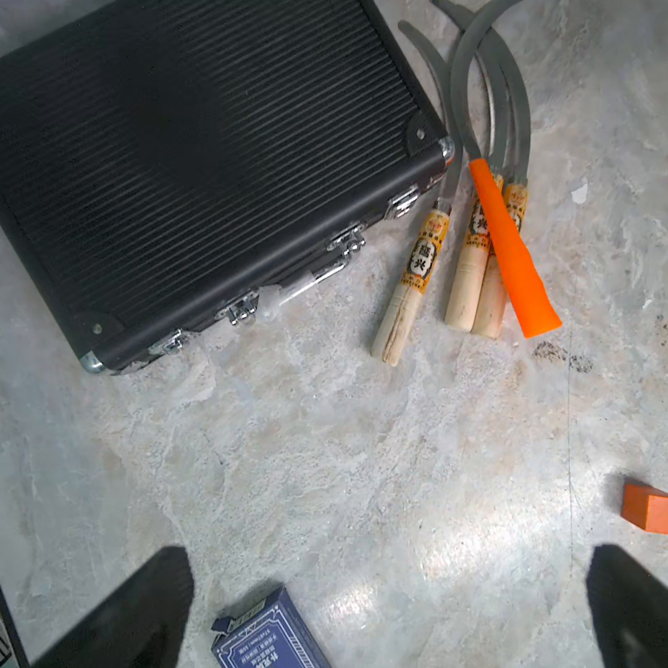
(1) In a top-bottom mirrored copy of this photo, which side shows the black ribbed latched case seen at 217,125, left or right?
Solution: left
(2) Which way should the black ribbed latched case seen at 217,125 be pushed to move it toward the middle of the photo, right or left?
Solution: right
